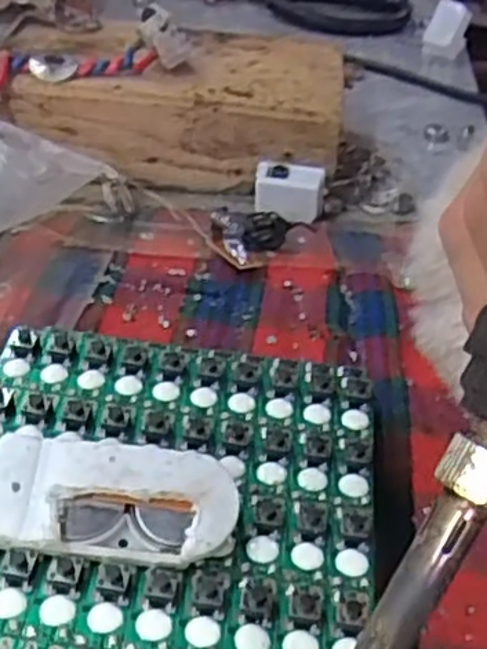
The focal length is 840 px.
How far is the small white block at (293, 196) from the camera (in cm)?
33.2
